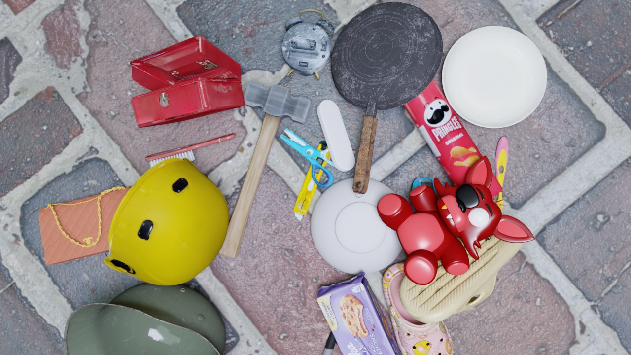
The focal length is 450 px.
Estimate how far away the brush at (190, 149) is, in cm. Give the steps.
Edges: (145, 159), (235, 136)
True size across the line of sight ≈ 17.1 cm
Apparent size = √((235 - 145)² + (159 - 136)²) = 93 px
Depth = focal length · true size / apparent size = 450 · 17.1 / 93 = 82.7 cm
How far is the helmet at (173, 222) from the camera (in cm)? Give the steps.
Edges: (170, 158), (170, 286)
True size across the line of sight ≈ 20.7 cm
Apparent size = 286 - 158 = 128 px
Depth = focal length · true size / apparent size = 450 · 20.7 / 128 = 72.8 cm
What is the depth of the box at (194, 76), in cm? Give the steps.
Edges: (131, 100), (241, 73)
True size across the line of sight ≈ 19.4 cm
Apparent size = √((241 - 131)² + (100 - 73)²) = 113 px
Depth = focal length · true size / apparent size = 450 · 19.4 / 113 = 77.3 cm
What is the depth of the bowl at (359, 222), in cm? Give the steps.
Edges: (352, 178), (352, 274)
True size across the line of sight ≈ 17.0 cm
Apparent size = 274 - 178 = 96 px
Depth = focal length · true size / apparent size = 450 · 17.0 / 96 = 79.7 cm
